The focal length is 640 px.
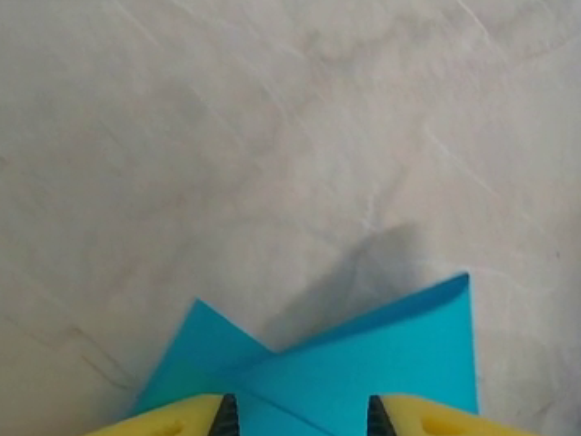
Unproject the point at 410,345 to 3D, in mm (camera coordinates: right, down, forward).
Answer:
(25, 26, 132)

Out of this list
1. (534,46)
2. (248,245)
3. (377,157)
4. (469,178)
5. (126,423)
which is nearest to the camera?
(126,423)

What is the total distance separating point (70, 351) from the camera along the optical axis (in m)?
0.09

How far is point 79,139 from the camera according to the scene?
0.08m

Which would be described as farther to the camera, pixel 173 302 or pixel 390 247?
pixel 390 247

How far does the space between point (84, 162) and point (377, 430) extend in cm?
5.4

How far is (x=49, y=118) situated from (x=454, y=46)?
0.10 m

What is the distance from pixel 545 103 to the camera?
177mm

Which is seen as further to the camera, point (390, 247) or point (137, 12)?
point (390, 247)

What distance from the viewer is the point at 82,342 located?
0.09 metres

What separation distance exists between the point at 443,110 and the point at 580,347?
101 millimetres

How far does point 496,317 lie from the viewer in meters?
0.16

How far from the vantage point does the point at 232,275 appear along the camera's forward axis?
0.338 feet

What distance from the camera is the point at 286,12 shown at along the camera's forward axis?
0.11 m

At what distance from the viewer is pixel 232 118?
4.01 inches

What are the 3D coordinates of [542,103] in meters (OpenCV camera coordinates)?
(0.070, -0.032, 0.176)

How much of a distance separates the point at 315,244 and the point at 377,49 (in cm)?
4.1
